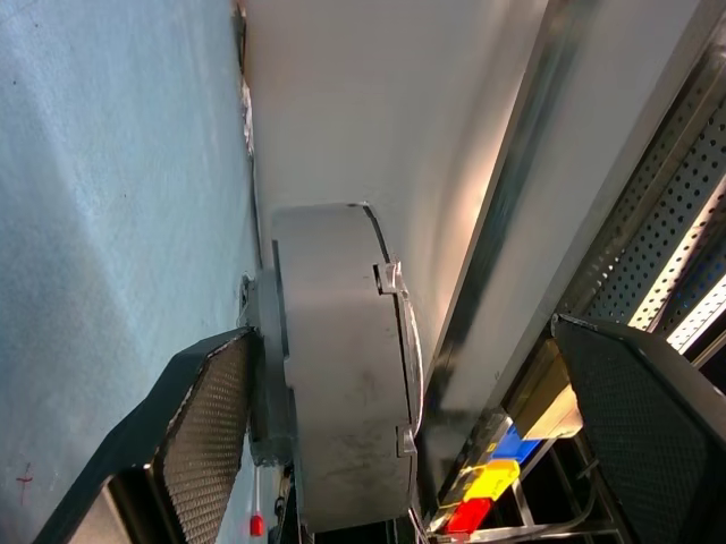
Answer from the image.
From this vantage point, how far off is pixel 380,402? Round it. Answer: About 9 centimetres.
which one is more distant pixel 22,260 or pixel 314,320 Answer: Pixel 22,260.
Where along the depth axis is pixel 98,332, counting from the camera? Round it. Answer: About 18 centimetres.
